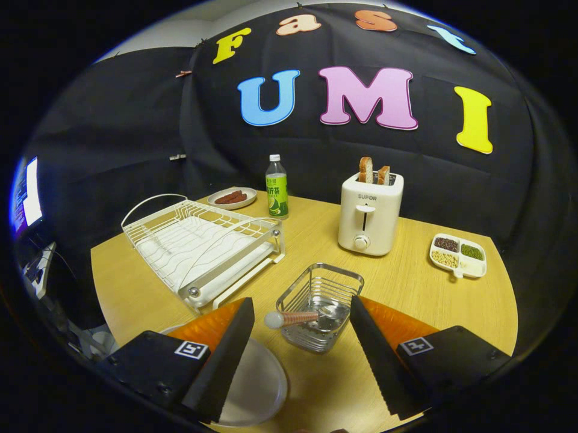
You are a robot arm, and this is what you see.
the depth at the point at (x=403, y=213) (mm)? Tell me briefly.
The range from the camera to the point at (x=403, y=213) is 637mm.
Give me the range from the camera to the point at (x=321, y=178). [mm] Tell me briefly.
The point at (x=321, y=178) has a depth from the camera of 746mm.
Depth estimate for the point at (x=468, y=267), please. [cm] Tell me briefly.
The point at (x=468, y=267) sits 28.1cm from the camera.
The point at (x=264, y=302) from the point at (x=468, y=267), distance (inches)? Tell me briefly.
distance from the point at (x=264, y=302) to the point at (x=468, y=267) is roughly 17.2in
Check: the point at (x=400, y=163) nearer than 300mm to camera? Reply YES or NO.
NO
